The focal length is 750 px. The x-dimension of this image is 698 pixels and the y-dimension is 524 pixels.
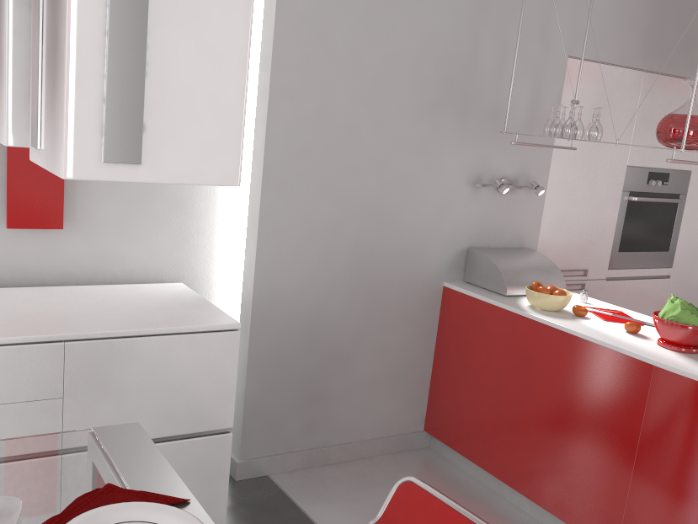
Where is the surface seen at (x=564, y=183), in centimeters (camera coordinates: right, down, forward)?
(114, -42, 401)

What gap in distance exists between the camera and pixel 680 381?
265cm

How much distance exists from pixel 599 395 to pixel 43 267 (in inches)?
87.7

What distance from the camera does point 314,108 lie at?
10.2 ft

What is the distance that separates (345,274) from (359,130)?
643 millimetres

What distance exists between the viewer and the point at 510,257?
146 inches

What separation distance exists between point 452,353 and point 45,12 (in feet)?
11.1

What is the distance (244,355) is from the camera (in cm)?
323

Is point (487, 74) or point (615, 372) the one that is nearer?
point (615, 372)

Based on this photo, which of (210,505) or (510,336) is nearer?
(210,505)

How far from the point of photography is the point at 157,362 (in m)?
2.48

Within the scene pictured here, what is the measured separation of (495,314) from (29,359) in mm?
2011

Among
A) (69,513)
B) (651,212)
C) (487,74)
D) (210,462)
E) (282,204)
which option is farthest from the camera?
(651,212)

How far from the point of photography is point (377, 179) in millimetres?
3371

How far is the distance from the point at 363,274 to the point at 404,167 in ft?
1.72

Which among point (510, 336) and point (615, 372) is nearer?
point (615, 372)

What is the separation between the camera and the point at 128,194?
9.82ft

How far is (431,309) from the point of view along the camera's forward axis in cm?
371

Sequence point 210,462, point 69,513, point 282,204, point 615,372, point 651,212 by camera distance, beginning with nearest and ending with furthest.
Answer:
point 69,513 → point 210,462 → point 615,372 → point 282,204 → point 651,212

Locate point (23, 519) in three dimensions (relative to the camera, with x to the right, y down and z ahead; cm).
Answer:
(-48, 38, 107)

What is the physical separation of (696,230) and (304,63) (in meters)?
2.94

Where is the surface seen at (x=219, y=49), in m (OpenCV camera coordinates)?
(-0.07, -0.12, 0.41)

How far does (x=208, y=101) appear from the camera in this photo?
0.41m
